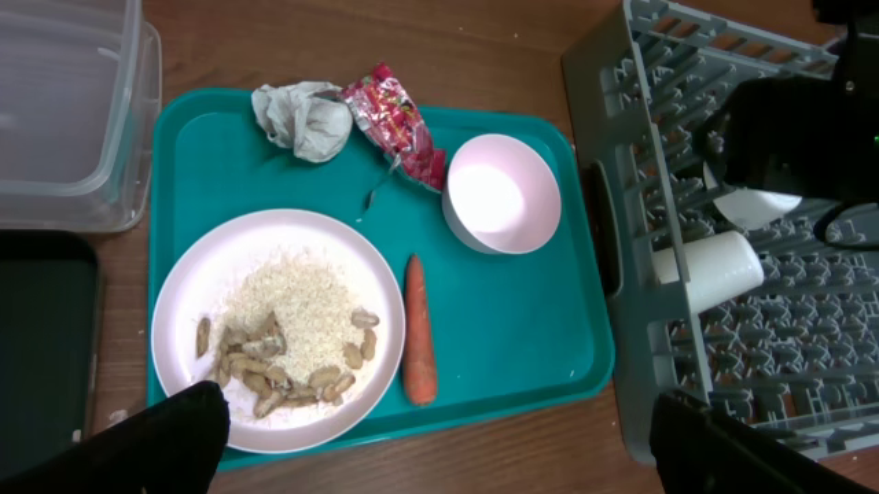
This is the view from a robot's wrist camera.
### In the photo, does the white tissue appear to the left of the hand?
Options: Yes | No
Yes

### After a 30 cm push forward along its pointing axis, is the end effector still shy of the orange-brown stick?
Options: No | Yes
No

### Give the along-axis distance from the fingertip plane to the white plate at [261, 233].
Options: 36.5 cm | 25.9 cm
25.9 cm

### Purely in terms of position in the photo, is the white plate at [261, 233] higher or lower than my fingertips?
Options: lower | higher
higher

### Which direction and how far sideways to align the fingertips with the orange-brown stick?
Left: 1.8 cm

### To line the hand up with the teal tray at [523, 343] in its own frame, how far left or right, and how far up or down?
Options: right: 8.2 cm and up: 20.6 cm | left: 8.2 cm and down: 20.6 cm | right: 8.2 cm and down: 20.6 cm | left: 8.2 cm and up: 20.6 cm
right: 8.2 cm and down: 20.6 cm

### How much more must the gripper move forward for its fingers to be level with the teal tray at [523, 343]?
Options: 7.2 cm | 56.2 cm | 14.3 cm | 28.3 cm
28.3 cm

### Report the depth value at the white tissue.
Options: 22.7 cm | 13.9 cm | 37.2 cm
37.2 cm

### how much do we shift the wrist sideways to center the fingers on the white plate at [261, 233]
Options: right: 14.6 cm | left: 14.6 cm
left: 14.6 cm

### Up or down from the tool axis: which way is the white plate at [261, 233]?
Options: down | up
down

